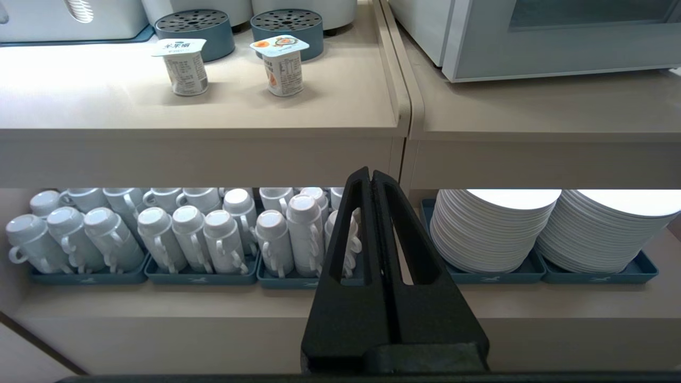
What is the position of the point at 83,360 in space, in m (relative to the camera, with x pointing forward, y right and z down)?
(0.946, -0.702, 0.453)

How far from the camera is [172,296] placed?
82.3 cm

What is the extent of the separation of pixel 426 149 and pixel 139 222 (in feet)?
2.10

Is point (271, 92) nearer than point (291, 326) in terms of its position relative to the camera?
Yes

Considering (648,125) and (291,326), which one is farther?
(291,326)

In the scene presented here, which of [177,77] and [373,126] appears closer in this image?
[373,126]

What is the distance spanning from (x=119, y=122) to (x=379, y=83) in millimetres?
351

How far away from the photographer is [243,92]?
49.1cm

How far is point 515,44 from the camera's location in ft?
1.52

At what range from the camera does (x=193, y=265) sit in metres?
0.84

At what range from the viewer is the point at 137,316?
789 mm

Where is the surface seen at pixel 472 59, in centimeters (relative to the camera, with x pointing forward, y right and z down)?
(46.9, 17.9, -18.4)

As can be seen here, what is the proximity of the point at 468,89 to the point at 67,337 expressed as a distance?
1.06 m

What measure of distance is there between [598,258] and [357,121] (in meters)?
0.72

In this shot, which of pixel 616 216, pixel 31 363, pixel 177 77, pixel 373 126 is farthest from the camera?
pixel 31 363

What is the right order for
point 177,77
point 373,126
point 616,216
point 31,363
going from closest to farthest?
point 373,126 → point 177,77 → point 616,216 → point 31,363

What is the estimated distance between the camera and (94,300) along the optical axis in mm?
816

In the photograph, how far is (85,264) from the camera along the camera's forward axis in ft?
2.68

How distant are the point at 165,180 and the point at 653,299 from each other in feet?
3.53

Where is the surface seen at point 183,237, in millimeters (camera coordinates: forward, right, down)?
(770, -347, 94)

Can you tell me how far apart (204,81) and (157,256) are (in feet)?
1.61

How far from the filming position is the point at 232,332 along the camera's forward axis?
2.735 feet

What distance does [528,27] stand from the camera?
1.477ft
